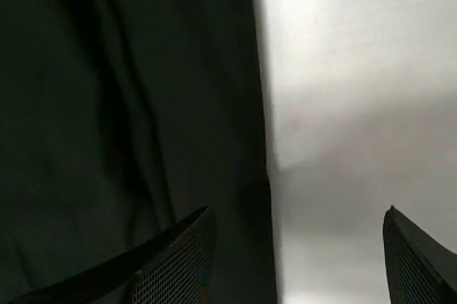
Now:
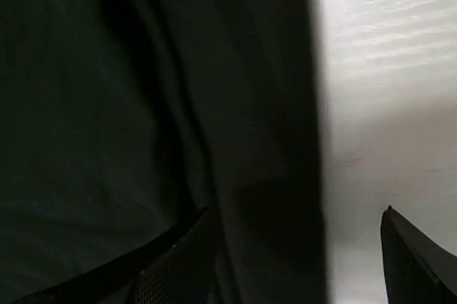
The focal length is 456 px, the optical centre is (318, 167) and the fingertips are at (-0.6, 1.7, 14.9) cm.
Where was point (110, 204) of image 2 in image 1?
[53, 173]
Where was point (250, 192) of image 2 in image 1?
[200, 160]
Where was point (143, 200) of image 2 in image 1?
[86, 166]
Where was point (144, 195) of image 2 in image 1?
[87, 161]
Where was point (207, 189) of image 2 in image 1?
[153, 156]
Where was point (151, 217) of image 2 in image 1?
[95, 185]
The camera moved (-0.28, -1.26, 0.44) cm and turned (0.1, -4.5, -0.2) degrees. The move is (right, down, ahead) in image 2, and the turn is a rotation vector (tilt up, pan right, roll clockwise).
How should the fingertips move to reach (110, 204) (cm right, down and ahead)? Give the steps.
Match in image 1: (53, 173)
Lens distortion: small
Corrected for the turn = (53, 173) rotated by (-0.1, 4.5, 0.2) degrees = (99, 173)
Shift in y = 173 − 204 = -31 px
Pixels from centre = 173 − 167 = 6 px
Depth = (focal length × move down − pixels from centre × move ahead) / shift = (456 × (-1.26) − 6 × 0.44) / (-31) = (-574.56 − 2.64) / (-31) = -577.2 / (-31) = 18.6 cm
Right of the camera = (x − centre x) × depth / focal length = (110 − 318) × 18.6 / 456 = -8.5 cm
Down from the camera = (y − centre y) × depth / focal length = (204 − 167) × 18.6 / 456 = 1.5 cm
Offset = (right, down, depth) − fingertips = (-8.5, 1.5, 18.6) − (-0.6, 1.7, 14.9) = (-7.9, -0.2, 3.7) cm
Would the fingertips close on that exact spot? no
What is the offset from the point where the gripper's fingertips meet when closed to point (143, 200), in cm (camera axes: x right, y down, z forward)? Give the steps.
Match in image 1: (86, 166)
Lens distortion: small
Corrected for the turn = (86, 166) rotated by (-0.1, 4.5, 0.2) degrees = (129, 166)
Shift in y = 166 − 200 = -34 px
Pixels from centre = 166 − 167 = -1 px
Depth = (focal length × move down − pixels from centre × move ahead) / shift = (456 × (-1.26) − (-1) × 0.44) / (-34) = (-574.56 − (-0.44)) / (-34) = -574.12 / (-34) = 16.9 cm
Right of the camera = (x − centre x) × depth / focal length = (143 − 318) × 16.9 / 456 = -6.5 cm
Down from the camera = (y − centre y) × depth / focal length = (200 − 167) × 16.9 / 456 = 1.2 cm
Offset = (right, down, depth) − fingertips = (-6.5, 1.2, 16.9) − (-0.6, 1.7, 14.9) = (-5.9, -0.5, 2.0) cm
Would the fingertips close on that exact spot? no
